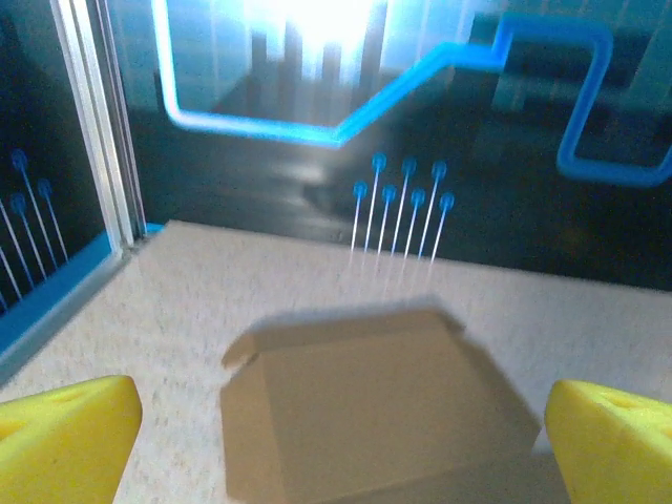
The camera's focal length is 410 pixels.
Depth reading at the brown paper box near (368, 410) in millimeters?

344

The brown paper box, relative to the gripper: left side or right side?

right

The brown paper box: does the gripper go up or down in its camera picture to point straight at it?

down

